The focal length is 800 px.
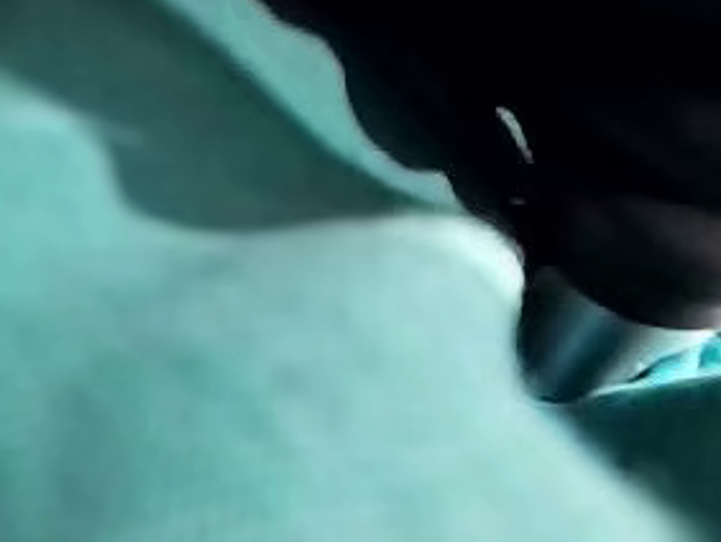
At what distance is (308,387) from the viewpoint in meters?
0.064

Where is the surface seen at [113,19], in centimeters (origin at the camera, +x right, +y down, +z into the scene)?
(-2.3, -2.4, 7.5)

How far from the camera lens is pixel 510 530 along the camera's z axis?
0.063 m

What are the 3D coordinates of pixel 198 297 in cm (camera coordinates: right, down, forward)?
(-1.3, 0.2, 6.5)

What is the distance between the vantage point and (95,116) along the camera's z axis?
0.070 m

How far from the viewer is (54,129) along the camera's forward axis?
2.66 inches

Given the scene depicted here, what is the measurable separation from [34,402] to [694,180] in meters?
0.058

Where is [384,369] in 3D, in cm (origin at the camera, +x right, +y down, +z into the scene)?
(0.2, 0.8, 6.8)

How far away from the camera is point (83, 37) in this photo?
73mm

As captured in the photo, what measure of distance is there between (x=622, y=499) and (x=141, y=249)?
46 mm

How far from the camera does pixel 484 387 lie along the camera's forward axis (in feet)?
0.233

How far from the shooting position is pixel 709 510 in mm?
69

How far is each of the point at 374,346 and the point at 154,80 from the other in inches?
1.27

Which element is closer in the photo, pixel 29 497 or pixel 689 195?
pixel 29 497

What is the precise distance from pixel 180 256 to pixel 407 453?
0.025 metres

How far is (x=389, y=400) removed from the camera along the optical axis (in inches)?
2.61

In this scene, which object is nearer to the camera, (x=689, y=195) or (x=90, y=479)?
(x=90, y=479)

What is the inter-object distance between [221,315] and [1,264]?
1.7 centimetres

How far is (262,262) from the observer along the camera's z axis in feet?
0.227

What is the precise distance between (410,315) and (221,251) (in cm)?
1.8
